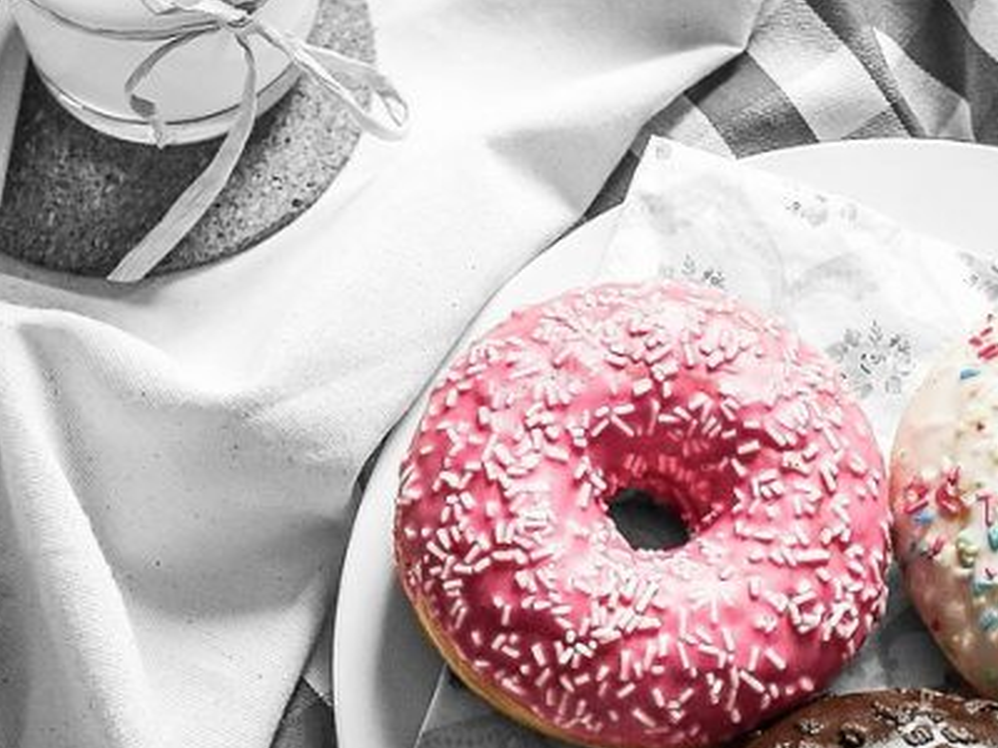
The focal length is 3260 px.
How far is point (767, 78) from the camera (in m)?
0.643
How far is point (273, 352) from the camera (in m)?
0.599
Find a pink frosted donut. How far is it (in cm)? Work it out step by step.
Position in the image: (679, 452)
Opposite edges: (395, 489), (886, 549)
Span in pixels = sqrt((886 - 395)^2 + (549 - 489)^2) = 495 px
Physical span ≈ 8.7 cm
Depth = focal length * physical span / span in pixels = 3260 * 8.7 / 495 = 57.3 cm
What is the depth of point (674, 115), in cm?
64.3
